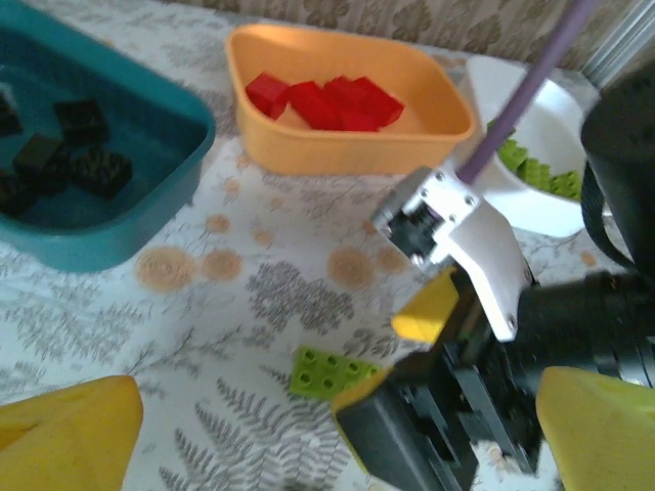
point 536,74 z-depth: 0.125 m
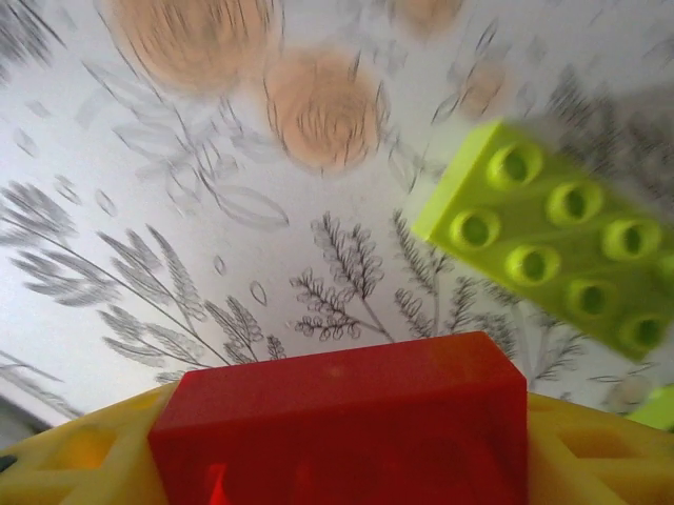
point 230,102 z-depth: 0.106 m
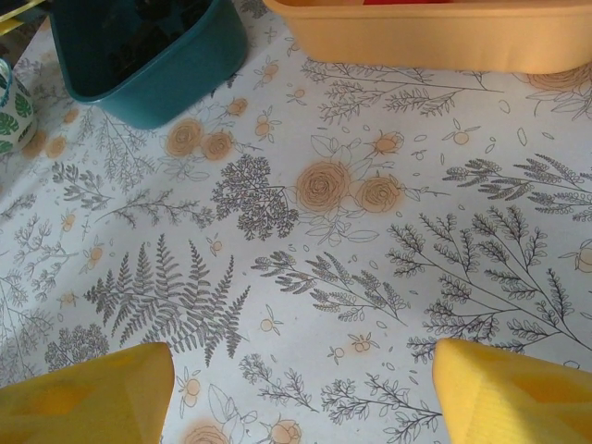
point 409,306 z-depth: 0.214 m
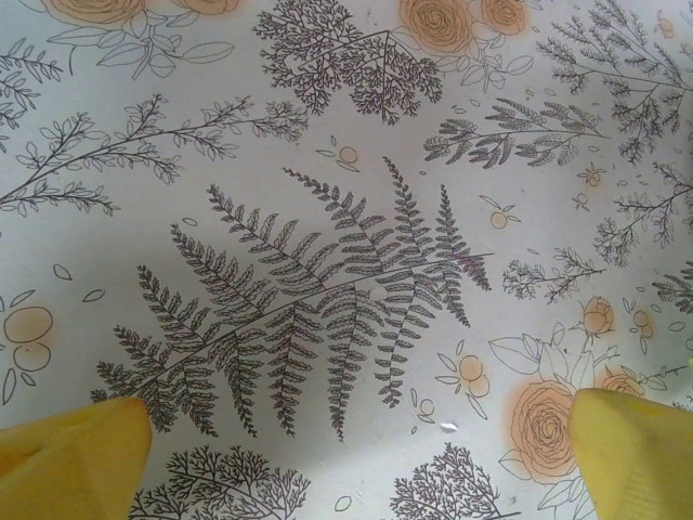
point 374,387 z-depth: 0.157 m
